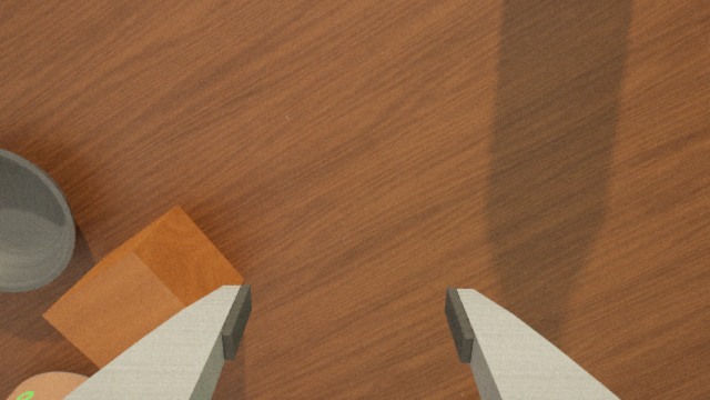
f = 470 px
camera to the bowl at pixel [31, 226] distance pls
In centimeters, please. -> 24.5 cm from the camera.
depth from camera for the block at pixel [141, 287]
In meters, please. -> I'd estimate 0.201 m.
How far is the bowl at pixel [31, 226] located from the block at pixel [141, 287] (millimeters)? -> Close to 93 mm.
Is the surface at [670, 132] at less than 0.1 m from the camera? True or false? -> False
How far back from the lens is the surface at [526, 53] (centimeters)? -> It's 22.1 cm away.
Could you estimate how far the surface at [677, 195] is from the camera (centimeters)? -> Around 24.7 cm.
